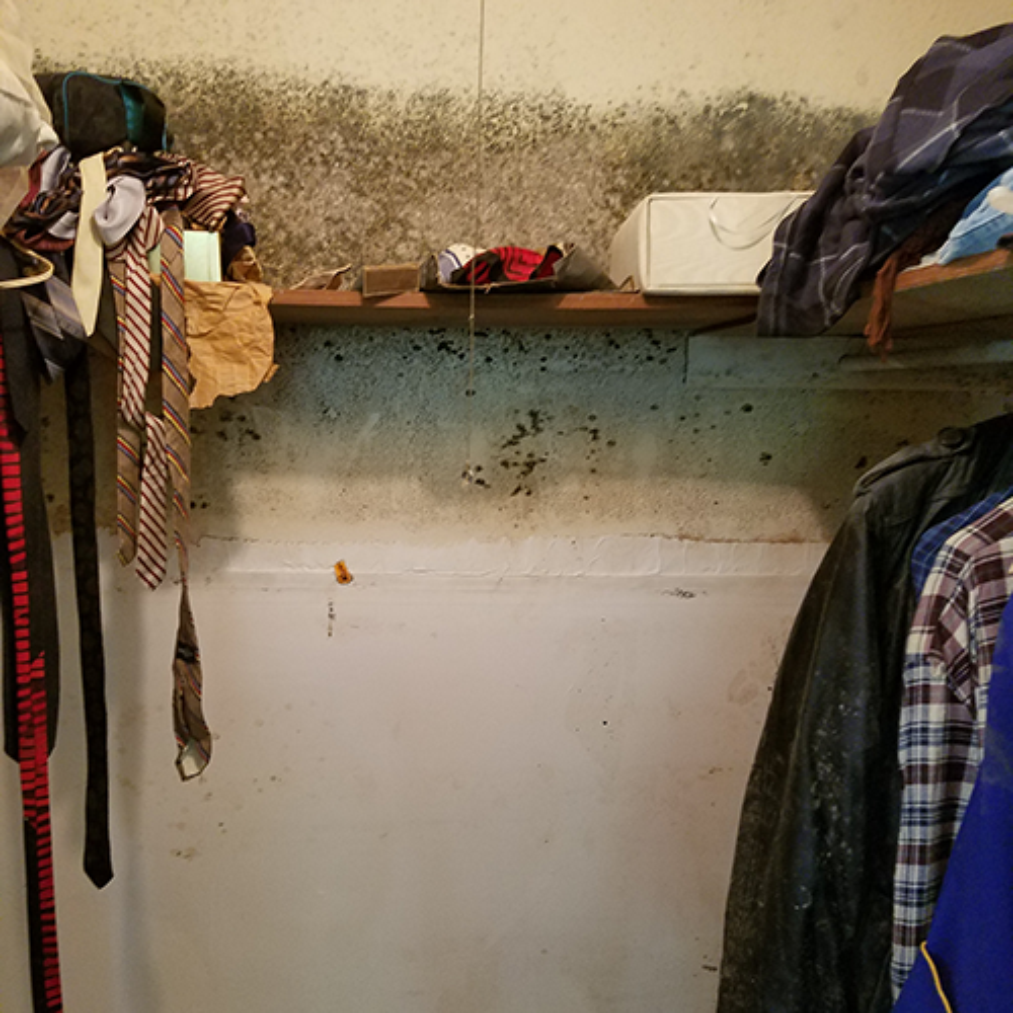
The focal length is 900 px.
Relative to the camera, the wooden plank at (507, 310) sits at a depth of four feet.
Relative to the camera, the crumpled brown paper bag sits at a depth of four feet.
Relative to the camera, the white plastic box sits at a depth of four feet.
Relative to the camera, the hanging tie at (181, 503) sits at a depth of four feet.
